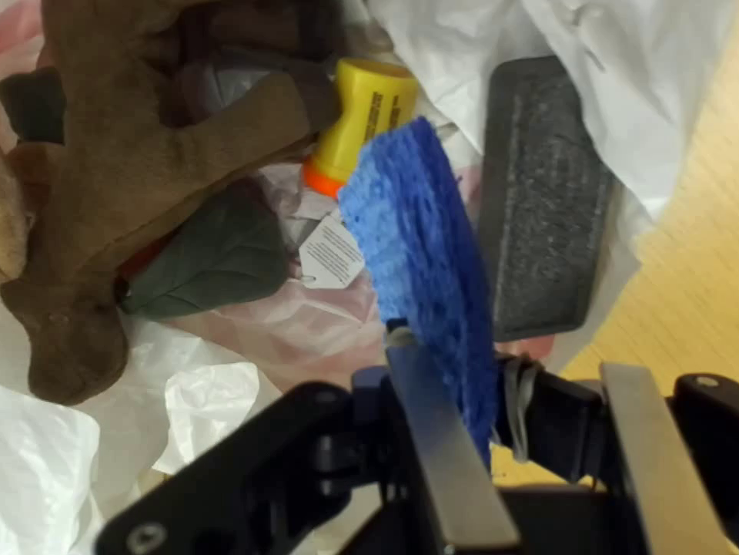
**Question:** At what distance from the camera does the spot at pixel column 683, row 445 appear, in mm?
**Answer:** 97 millimetres

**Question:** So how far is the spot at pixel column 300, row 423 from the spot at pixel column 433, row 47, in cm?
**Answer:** 19.0 centimetres

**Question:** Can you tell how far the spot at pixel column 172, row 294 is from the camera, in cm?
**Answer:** 26.6 centimetres

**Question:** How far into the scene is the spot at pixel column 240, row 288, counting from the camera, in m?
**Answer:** 0.278 metres

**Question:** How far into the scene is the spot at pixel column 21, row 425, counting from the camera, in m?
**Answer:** 0.206 metres

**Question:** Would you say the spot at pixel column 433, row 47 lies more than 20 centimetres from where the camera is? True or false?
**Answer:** true

